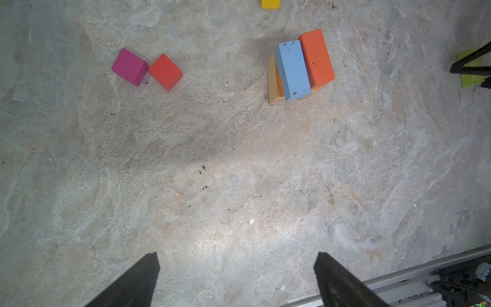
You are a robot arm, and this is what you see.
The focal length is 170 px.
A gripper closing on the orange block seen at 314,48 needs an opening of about 32 millimeters.
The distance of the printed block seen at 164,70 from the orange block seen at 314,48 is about 191 millimeters.
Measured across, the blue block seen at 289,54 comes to 32 millimeters.
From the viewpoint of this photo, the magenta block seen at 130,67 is 215 millimeters away.
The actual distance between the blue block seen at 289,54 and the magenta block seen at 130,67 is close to 196 millimeters.
